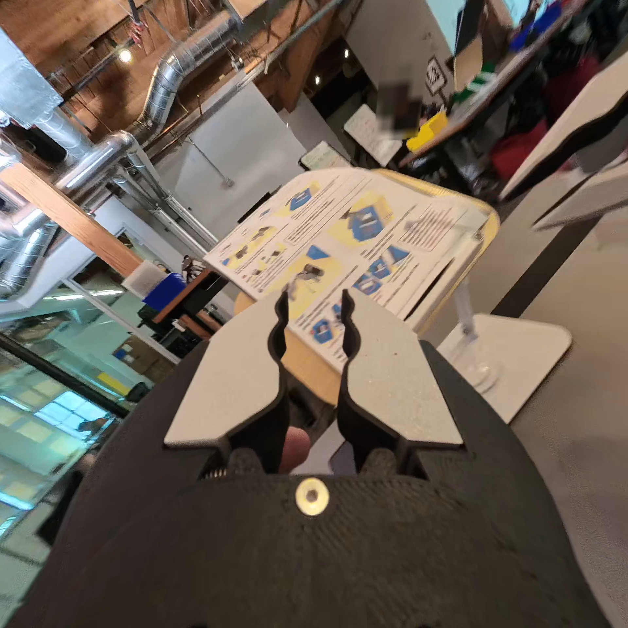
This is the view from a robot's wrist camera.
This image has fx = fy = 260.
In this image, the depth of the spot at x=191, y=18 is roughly 3072 millimeters.
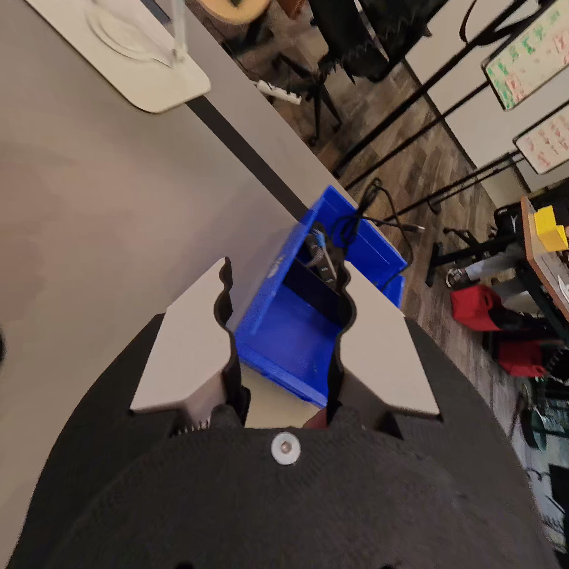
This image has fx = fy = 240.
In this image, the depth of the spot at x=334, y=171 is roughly 1791 millimeters.
